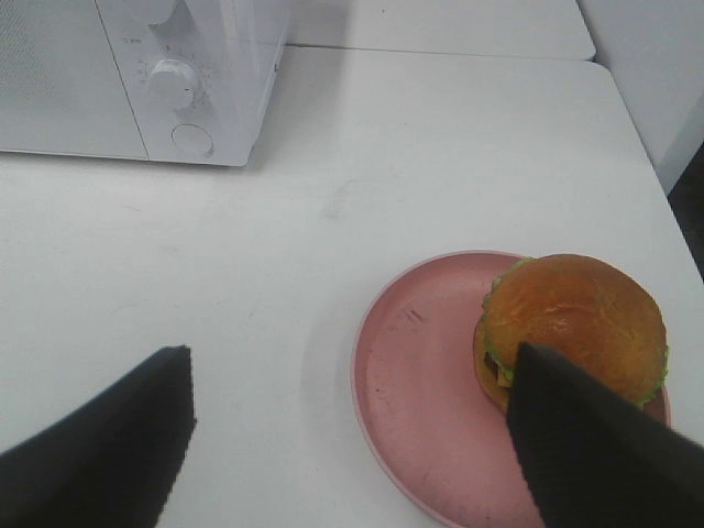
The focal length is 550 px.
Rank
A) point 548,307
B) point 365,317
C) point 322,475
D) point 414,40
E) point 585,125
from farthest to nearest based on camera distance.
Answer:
point 414,40
point 585,125
point 365,317
point 322,475
point 548,307

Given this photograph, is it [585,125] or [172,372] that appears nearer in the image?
[172,372]

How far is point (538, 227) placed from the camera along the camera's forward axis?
1.624 ft

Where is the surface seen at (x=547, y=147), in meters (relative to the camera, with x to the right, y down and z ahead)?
(0.200, -0.097, 0.567)

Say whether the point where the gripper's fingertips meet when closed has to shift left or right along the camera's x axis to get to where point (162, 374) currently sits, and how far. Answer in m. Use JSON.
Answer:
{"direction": "left", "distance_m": 0.035}

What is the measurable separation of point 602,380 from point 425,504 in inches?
4.95

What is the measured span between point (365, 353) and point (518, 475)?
0.13m

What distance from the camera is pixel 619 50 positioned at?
2.105 feet

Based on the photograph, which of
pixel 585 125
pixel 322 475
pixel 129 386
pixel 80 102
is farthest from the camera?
pixel 585 125

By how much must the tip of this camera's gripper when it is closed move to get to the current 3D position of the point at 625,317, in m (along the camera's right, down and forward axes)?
(0.154, 0.011, 0.192)

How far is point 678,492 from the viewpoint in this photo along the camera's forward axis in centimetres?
6.6

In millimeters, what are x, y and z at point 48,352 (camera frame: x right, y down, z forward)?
(-223, 81, 407)

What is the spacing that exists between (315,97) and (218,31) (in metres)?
0.21

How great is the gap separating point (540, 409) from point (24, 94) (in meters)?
0.51

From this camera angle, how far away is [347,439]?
37.0 centimetres

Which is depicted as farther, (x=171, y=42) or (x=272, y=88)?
(x=272, y=88)

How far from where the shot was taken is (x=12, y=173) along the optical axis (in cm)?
52.7

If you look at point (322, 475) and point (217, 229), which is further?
point (217, 229)

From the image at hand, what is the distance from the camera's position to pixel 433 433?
1.217 ft

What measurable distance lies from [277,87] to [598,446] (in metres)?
0.59

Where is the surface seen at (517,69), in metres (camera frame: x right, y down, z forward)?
(0.196, -0.205, 0.656)

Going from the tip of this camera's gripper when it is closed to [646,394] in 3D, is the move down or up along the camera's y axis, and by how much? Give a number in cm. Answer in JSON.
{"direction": "down", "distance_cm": 5.5}

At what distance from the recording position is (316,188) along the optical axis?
521mm

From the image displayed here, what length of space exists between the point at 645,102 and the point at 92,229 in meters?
0.56

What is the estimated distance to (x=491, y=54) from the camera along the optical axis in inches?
26.54

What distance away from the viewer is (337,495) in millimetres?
347

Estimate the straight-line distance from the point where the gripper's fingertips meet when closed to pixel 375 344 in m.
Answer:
0.29
